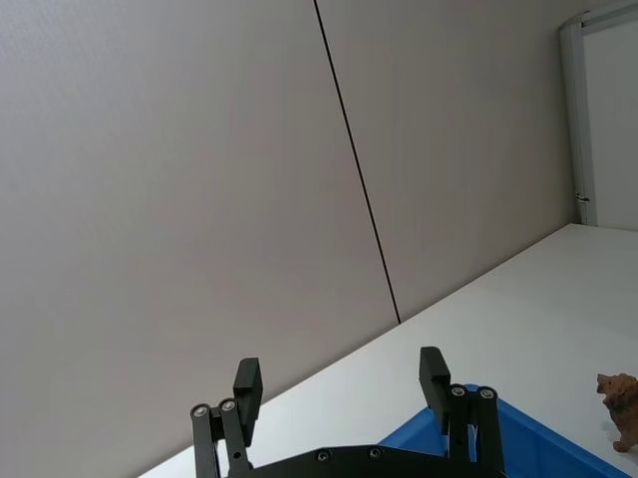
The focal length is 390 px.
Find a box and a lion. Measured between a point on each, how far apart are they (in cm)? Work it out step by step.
Box: pixel (518, 449), depth ≈ 31.6 cm
Lion: pixel (620, 397), depth ≈ 31.2 cm
Offset in the image plane ≈ 9.0 cm
Depth offset = 31.6 - 31.2 = 0.4 cm
Straight-line distance = √(offset in the image plane² + depth offset²) = √(9.0² + 0.4²) = 9.0 cm
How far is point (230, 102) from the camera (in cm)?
45.6
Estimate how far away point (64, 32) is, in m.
0.379
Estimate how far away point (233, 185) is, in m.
0.473
